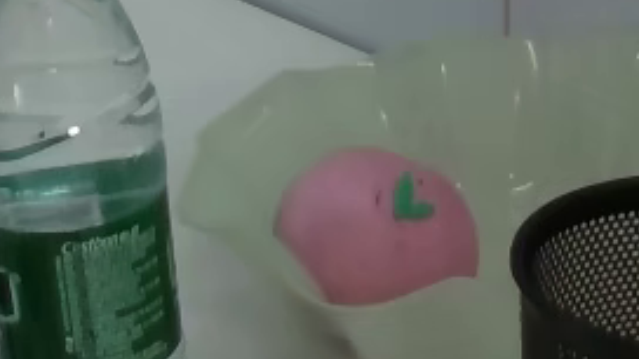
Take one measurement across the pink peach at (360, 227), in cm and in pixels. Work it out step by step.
Actual size ≈ 5.9 cm
Opposite edges: (290, 249), (461, 197)
Apparent size = sqrt((461 - 290)^2 + (249 - 197)^2) = 179 px
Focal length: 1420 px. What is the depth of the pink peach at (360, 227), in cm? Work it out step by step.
Depth = focal length * actual size / apparent size = 1420 * 5.9 / 179 = 46.8 cm
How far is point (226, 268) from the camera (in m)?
0.545
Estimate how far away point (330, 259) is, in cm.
45.7
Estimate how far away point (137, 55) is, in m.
0.405
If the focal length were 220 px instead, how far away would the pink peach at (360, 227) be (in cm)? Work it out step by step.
Depth = focal length * actual size / apparent size = 220 * 5.9 / 179 = 7.3 cm
